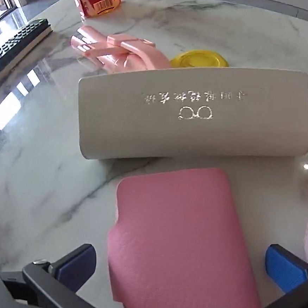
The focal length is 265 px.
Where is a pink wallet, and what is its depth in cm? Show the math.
Position in the image: (179, 236)
Edges: (107, 257), (245, 241)
Span in pixels = √((245 − 107)² + (257 − 241)²) = 139 px
Actual span ≈ 6.9 cm
Distance = focal length × actual span / span in pixels = 265 × 6.9 / 139 = 13.2 cm
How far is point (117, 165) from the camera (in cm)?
19.4
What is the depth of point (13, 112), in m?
0.241
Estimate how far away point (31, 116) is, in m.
0.233
